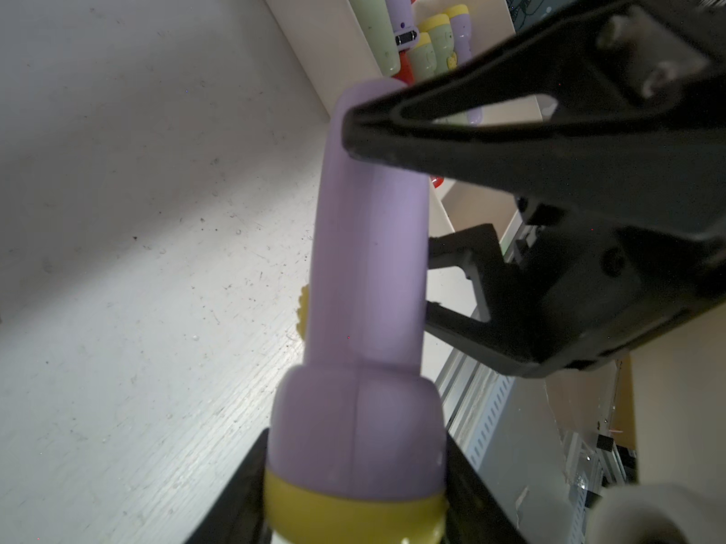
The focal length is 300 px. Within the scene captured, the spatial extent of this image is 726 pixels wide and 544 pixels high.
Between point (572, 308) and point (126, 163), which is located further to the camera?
point (126, 163)

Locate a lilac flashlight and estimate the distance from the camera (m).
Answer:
(370,263), 0.077 m

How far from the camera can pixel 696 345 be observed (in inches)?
3.45

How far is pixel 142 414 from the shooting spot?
0.584 ft

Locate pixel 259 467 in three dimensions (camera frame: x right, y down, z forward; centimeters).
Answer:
(-2.3, 4.0, 6.6)

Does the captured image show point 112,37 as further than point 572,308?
Yes

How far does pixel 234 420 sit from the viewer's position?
0.21m

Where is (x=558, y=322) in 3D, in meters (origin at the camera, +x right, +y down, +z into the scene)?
(0.069, 0.017, 0.111)

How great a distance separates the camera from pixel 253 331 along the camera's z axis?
22.3 centimetres

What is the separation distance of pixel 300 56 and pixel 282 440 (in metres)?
0.27

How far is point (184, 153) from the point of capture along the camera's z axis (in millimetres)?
197

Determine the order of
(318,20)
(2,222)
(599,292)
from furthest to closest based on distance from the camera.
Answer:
(318,20) → (2,222) → (599,292)

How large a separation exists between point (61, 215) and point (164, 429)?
5.08 inches

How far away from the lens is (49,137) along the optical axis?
15.5cm

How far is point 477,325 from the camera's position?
0.12 metres

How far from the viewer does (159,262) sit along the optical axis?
186 mm

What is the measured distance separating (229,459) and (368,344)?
19.5 centimetres

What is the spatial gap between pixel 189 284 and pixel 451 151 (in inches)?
7.45
